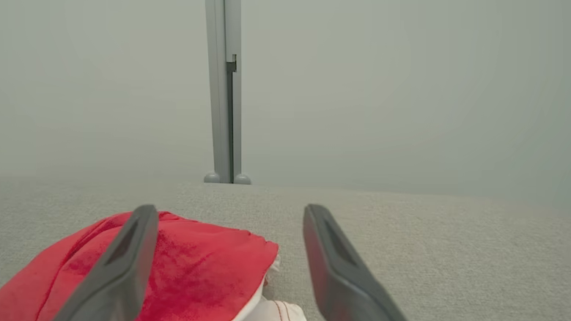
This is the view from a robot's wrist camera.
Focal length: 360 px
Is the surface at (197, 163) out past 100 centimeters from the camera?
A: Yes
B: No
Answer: B: No
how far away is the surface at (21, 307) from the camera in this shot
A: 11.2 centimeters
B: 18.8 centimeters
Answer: B: 18.8 centimeters
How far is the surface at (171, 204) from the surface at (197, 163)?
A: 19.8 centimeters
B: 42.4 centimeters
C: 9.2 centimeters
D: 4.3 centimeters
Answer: B: 42.4 centimeters
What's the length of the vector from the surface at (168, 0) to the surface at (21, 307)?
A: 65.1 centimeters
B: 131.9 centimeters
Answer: A: 65.1 centimeters
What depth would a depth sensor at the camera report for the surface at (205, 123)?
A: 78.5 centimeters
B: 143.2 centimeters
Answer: A: 78.5 centimeters
